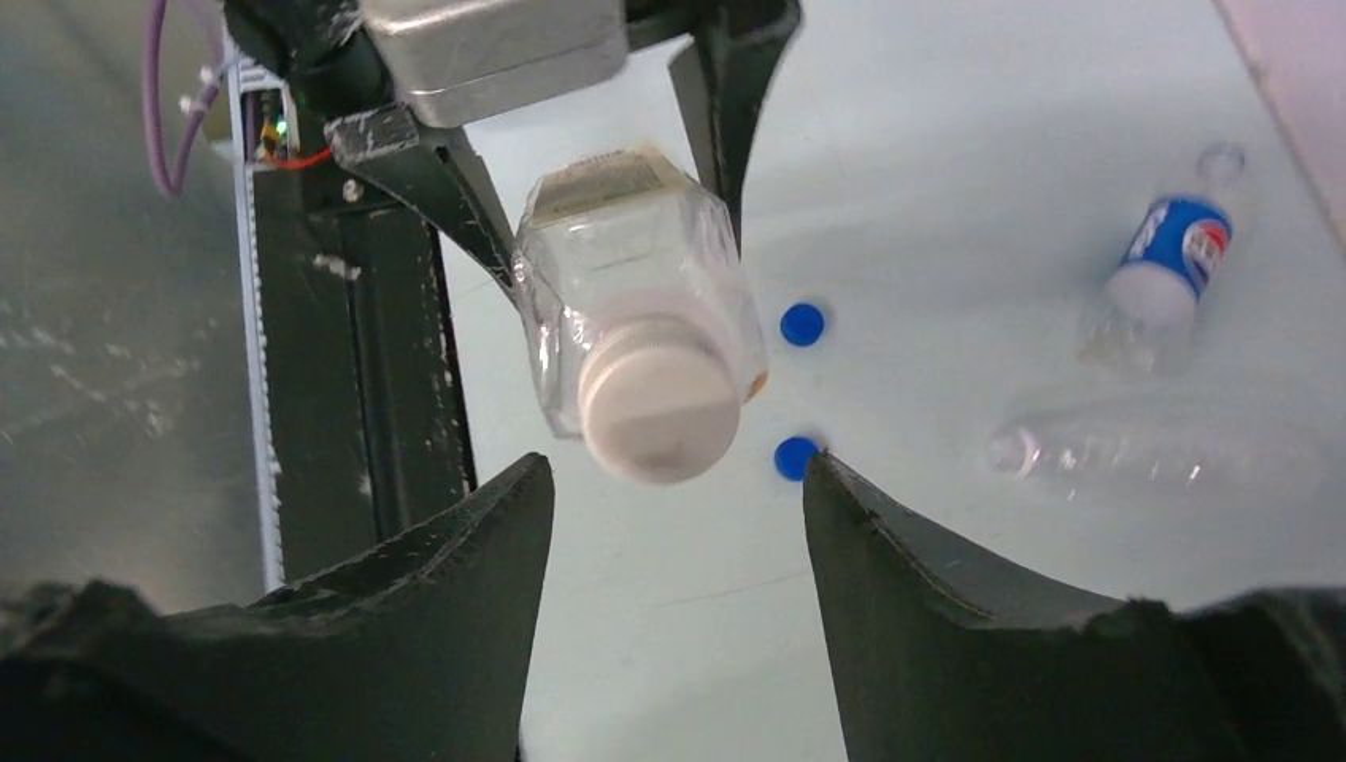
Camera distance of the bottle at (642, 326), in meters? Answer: The camera is 0.16 meters from the bottle at (642, 326).
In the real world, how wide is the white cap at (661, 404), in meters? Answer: It's about 0.04 meters across.
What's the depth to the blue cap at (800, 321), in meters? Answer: The depth is 0.49 meters.
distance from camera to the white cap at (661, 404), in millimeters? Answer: Its depth is about 163 millimeters.
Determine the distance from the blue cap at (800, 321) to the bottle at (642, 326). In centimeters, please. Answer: Looks like 34 centimeters.
